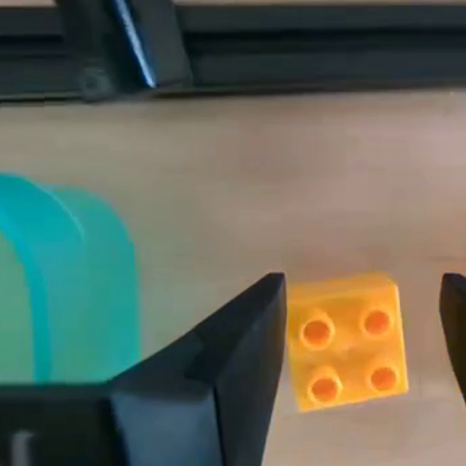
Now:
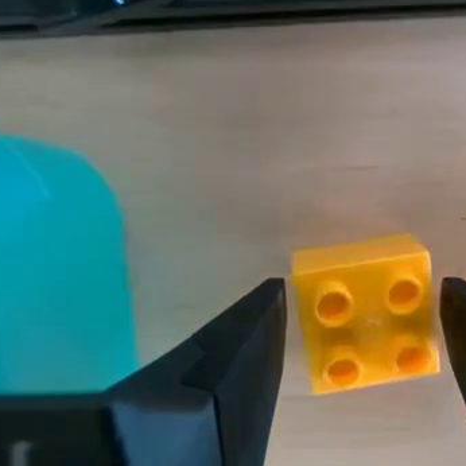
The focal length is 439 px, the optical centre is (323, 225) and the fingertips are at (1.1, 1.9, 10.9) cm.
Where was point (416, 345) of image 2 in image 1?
[388, 366]
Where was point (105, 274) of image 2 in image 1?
[122, 304]
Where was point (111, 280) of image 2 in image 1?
[126, 310]
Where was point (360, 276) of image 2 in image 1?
[340, 307]
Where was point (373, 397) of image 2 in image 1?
[350, 417]
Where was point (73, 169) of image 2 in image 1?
[99, 213]
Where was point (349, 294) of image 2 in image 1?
[330, 322]
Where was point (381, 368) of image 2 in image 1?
[358, 386]
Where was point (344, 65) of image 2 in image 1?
[328, 131]
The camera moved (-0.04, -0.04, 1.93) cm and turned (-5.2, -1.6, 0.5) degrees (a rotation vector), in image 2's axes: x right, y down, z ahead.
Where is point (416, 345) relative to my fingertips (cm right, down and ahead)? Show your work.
In image 1: (388, 366)
Lens distortion: small
Without the rotation = (388, 366) rotated by (5.2, 1.6, -0.5) degrees = (400, 323)
Parallax in y = 323 − 345 = -22 px
Pixels from centre = 323 − 225 = 98 px
Depth = (focal length × move down − pixels from centre × move ahead) ÷ parallax = (439 × (-0.04) − 98 × 1.93) ÷ (-22) = (-17.56 − 189.14) ÷ (-22) = -206.7 ÷ (-22) = 9.4 cm
Right of the camera = (x − centre x) × depth ÷ focal length = (416 − 323) × 9.4 ÷ 439 = 2.0 cm
Down from the camera = (y − centre y) × depth ÷ focal length = (345 − 225) × 9.4 ÷ 439 = 2.6 cm
From the fingertips = (right, down, depth) − fingertips = (2.0, 2.6, 9.4) − (1.1, 1.9, 10.9) = (0.9, 0.7, -1.5) cm
Would closing now pinch that exact spot? yes
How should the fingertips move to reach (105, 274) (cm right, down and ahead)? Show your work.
In image 1: (122, 304)
Lens distortion: small
Without the rotation = (122, 304) rotated by (5.2, 1.6, -0.5) degrees = (139, 264)
Parallax in x = 139 − 105 = 34 px
Pixels from centre = 139 − 323 = -184 px
Depth = (focal length × move right − pixels from centre × move ahead) ÷ parallax = (439 × (-0.04) − (-184) × 1.93) ÷ 34 = (-17.56 − (-355.12)) ÷ 34 = 337.56 ÷ 34 = 9.9 cm
Right of the camera = (x − centre x) × depth ÷ focal length = (105 − 323) × 9.9 ÷ 439 = -4.9 cm
Down from the camera = (y − centre y) × depth ÷ focal length = (274 − 225) × 9.9 ÷ 439 = 1.1 cm
From the fingertips = (right, down, depth) − fingertips = (-4.9, 1.1, 9.9) − (1.1, 1.9, 10.9) = (-6.0, -0.8, -1.0) cm
Would closing now pinch that exact spot? no
